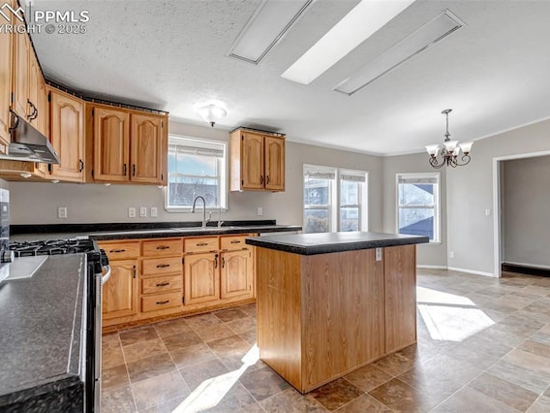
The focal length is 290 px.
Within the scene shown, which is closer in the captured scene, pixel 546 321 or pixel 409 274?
pixel 409 274

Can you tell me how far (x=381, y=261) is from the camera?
2312 millimetres

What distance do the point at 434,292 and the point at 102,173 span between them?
4488 mm

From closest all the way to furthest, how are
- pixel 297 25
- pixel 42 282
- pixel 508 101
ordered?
pixel 42 282 → pixel 297 25 → pixel 508 101

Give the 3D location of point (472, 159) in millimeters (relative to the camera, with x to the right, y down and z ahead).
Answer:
(3611, -860, 5281)

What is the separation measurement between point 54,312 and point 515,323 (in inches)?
154

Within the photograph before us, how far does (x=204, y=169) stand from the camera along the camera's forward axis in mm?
4084

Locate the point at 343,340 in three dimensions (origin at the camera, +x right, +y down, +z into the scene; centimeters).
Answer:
(49, 97, 208)

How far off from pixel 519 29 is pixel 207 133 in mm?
3442

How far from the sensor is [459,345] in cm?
254

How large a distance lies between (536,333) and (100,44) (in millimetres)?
4591

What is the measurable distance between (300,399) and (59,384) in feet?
5.64

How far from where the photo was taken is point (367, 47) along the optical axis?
2440mm

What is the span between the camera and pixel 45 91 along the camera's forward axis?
247 cm

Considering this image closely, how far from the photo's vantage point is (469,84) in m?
3.28

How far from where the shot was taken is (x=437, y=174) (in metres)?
5.69

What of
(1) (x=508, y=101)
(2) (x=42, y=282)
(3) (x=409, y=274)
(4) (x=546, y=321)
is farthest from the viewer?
(1) (x=508, y=101)

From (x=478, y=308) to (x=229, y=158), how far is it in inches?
146

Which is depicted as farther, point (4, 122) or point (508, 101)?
point (508, 101)

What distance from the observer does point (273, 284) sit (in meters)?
2.16

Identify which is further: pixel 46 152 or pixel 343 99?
pixel 343 99

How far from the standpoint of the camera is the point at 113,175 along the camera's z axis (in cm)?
306

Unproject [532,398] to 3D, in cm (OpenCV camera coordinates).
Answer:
(162, 121, 181)
